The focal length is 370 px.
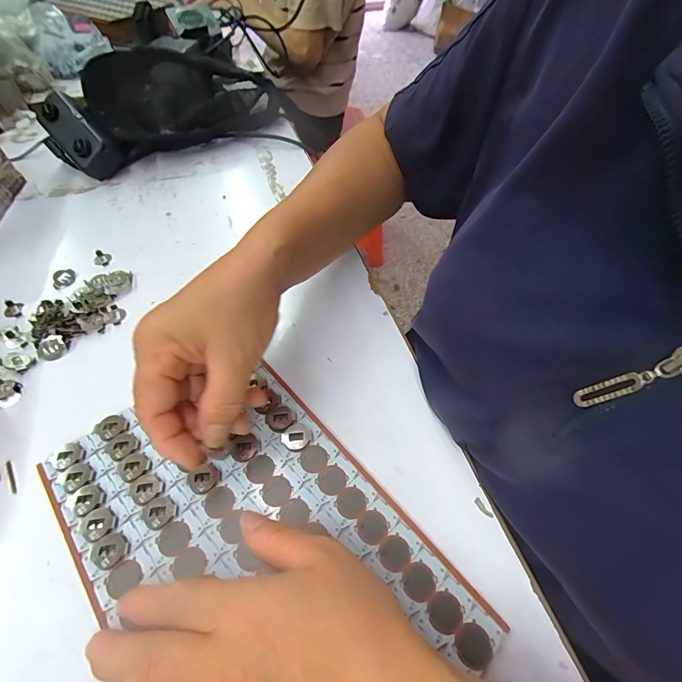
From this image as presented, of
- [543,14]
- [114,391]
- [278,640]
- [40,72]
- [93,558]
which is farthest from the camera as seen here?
[40,72]

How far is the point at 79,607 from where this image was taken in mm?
203

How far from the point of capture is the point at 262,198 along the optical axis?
422 mm

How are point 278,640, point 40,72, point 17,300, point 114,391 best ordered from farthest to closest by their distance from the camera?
point 40,72 → point 17,300 → point 114,391 → point 278,640

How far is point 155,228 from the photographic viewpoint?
39.3 centimetres

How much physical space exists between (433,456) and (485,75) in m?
0.24

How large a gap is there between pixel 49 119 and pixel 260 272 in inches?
16.36

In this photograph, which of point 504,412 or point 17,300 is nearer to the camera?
point 504,412

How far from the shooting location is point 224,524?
0.737ft

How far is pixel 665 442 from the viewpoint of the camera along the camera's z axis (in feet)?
0.47

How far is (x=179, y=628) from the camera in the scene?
0.17 metres

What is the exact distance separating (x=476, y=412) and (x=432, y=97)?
0.23 metres

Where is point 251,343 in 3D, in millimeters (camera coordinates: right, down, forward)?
(-50, 1, 207)

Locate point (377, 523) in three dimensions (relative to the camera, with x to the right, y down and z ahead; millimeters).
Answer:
(22, 109, 224)

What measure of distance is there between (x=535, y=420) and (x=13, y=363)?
0.37 m

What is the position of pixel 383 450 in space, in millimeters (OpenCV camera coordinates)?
(29, 74, 253)

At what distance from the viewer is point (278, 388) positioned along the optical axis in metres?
0.28

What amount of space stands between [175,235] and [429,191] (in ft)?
0.85

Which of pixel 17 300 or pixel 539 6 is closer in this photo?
pixel 539 6

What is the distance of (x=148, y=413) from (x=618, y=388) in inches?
8.77

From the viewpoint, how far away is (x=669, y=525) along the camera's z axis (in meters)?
0.14

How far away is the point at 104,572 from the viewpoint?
21.1cm

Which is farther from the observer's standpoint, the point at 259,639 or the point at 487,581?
the point at 487,581
